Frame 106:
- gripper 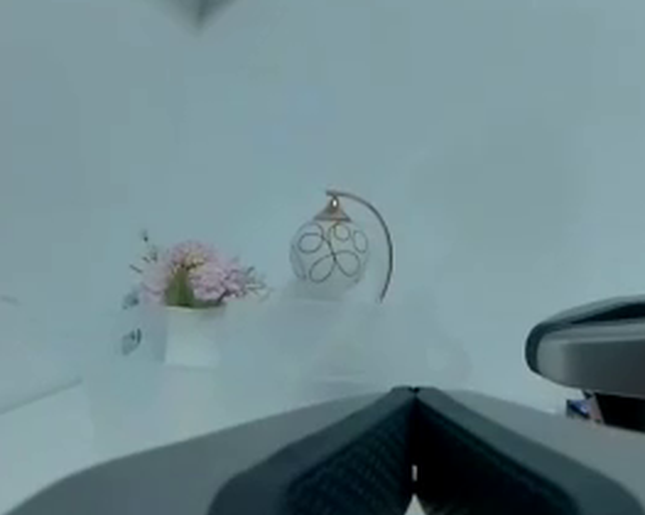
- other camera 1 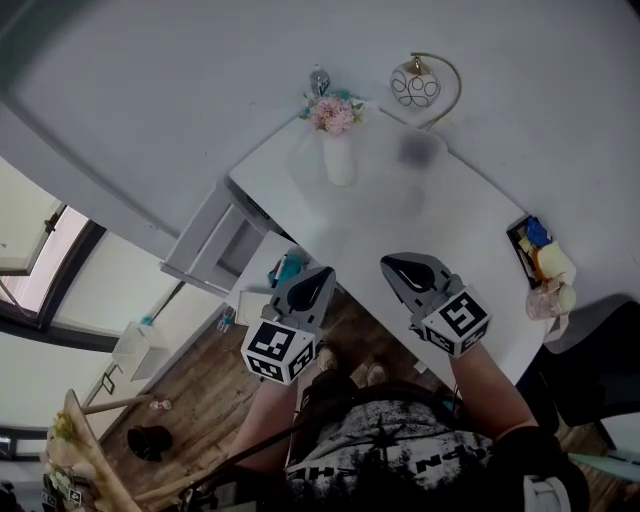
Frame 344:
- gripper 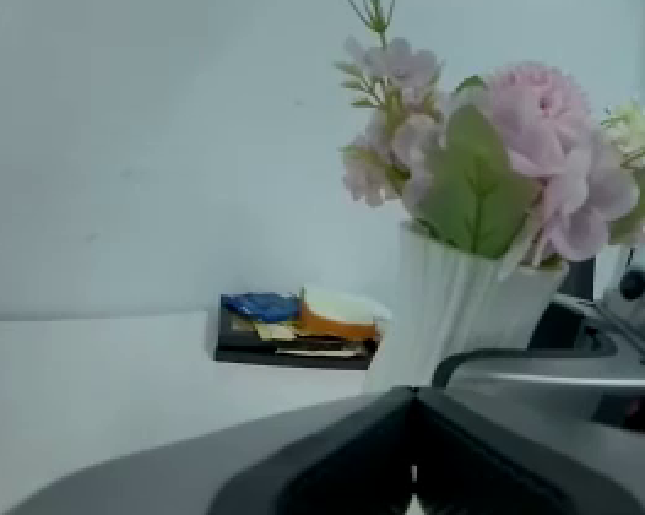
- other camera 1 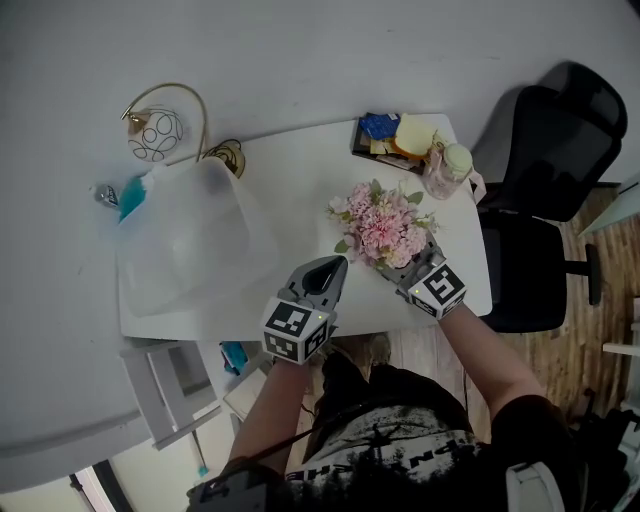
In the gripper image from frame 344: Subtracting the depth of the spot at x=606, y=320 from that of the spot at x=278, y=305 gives 0.376 meters.
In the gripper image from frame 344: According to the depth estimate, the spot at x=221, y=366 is 0.434 meters from the camera.
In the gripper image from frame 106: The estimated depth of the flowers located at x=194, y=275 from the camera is 0.420 meters.
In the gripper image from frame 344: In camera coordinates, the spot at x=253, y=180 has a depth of 0.527 meters.
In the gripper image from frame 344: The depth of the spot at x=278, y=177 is 0.543 meters.
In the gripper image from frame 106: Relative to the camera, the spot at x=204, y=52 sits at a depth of 0.860 meters.
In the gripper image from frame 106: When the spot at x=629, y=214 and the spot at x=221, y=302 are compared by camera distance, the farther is the spot at x=629, y=214.
